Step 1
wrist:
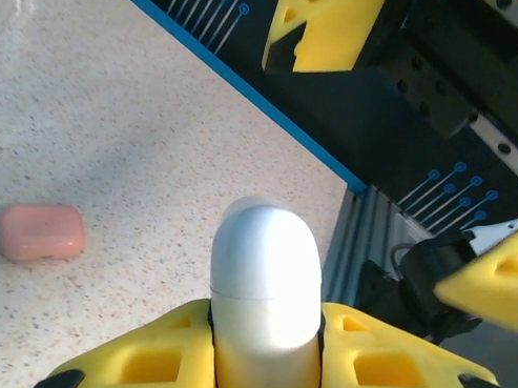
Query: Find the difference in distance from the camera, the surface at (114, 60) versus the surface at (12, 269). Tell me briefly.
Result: Something like 229 mm.
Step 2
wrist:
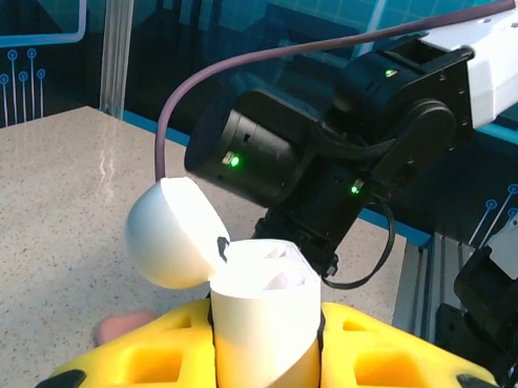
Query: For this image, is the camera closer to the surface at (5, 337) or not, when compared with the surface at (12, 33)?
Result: yes
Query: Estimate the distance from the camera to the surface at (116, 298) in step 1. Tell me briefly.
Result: Estimated at 324 mm.
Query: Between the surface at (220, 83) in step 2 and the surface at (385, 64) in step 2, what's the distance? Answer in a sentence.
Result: That's roughly 596 mm.
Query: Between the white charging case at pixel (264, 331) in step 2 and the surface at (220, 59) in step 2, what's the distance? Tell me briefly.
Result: ~780 mm
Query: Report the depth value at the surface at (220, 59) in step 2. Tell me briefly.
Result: 793 mm from the camera.
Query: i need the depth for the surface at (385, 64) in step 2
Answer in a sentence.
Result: It's roughly 254 mm from the lens.
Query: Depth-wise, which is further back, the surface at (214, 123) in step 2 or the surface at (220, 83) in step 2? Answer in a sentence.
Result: The surface at (220, 83) in step 2, it's more distant.
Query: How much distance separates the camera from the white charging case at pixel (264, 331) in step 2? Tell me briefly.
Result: Somewhere near 71 mm.
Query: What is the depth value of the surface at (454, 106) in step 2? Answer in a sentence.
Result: The surface at (454, 106) in step 2 sits about 240 mm away.
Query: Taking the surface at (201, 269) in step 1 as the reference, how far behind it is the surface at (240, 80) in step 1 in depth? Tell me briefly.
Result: by 330 mm
